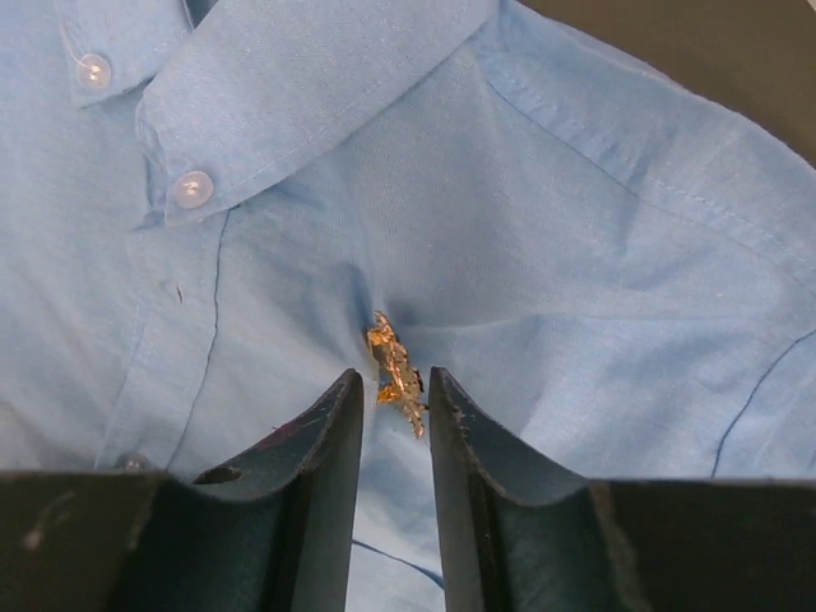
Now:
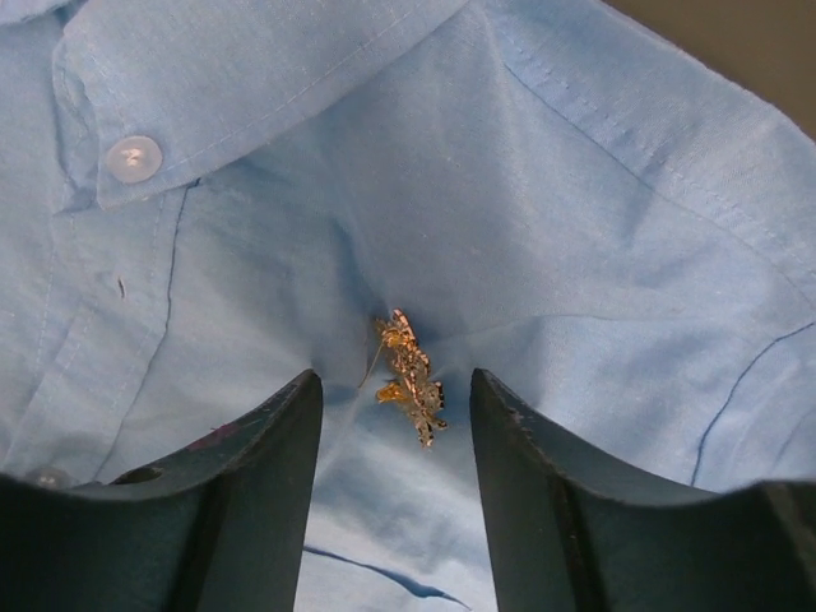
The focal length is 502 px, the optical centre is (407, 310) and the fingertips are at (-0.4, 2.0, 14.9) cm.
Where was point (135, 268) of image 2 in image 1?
[189, 276]
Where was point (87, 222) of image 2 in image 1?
[152, 237]
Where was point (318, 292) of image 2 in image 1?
[333, 297]
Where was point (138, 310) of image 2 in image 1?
[193, 313]
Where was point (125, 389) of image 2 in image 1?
[190, 381]
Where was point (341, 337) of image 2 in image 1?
[352, 336]
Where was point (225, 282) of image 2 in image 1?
[258, 288]
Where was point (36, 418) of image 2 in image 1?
[126, 407]
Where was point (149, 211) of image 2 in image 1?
[199, 228]
